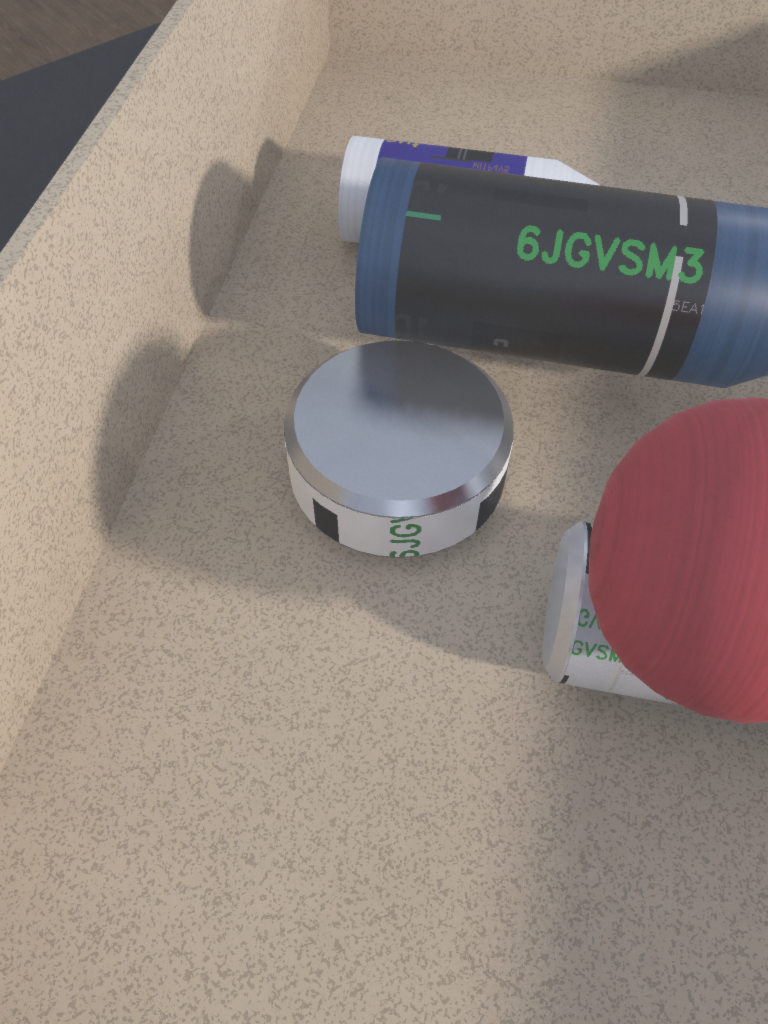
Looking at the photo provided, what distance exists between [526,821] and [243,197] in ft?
1.017

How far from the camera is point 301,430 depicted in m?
0.308

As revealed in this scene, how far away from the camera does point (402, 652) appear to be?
29.6 cm

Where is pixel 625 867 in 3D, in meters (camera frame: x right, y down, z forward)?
(0.073, 0.107, 0.257)

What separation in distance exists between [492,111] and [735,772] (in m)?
0.384

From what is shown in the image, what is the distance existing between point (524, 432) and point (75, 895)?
0.232 metres

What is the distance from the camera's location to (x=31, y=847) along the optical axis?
0.850ft

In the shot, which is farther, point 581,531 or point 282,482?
point 282,482

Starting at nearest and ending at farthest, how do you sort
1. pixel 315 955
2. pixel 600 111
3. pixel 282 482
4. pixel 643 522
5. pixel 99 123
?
1. pixel 643 522
2. pixel 315 955
3. pixel 99 123
4. pixel 282 482
5. pixel 600 111

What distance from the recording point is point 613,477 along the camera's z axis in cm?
21.4

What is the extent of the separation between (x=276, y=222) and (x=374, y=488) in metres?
0.201

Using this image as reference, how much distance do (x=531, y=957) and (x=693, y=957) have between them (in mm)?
46

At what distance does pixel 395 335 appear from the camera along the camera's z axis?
1.071 feet

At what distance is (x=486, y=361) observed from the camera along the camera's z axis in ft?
1.234

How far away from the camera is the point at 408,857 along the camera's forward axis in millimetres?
258

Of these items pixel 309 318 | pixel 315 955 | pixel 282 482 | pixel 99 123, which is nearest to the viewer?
pixel 315 955

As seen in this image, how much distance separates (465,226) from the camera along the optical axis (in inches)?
11.57

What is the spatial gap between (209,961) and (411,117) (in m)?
0.433

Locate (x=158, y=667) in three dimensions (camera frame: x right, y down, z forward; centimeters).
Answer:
(-7.8, 5.3, 29.3)

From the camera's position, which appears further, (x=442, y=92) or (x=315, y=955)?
(x=442, y=92)

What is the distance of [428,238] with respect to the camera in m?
0.295

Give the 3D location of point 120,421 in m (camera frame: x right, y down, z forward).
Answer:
(-0.098, -0.034, 0.317)
